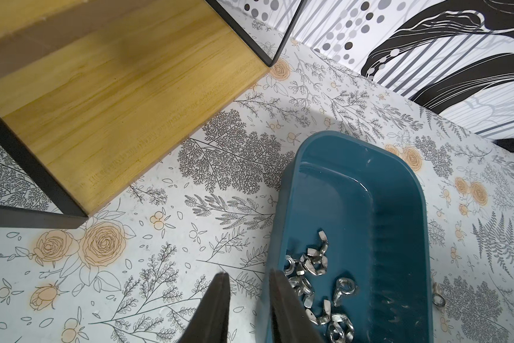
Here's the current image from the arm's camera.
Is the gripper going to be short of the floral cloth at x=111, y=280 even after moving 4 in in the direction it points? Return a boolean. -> false
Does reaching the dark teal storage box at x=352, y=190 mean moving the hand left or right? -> right
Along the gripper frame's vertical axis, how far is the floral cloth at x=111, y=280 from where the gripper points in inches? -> 3.4 in down
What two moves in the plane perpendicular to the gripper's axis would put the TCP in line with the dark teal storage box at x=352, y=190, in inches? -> 5.9 in right and 2.6 in down
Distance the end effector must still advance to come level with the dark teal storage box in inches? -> approx. 6.7 in
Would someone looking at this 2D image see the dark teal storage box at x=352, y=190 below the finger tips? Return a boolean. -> false
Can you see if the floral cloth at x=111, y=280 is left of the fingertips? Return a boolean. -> true
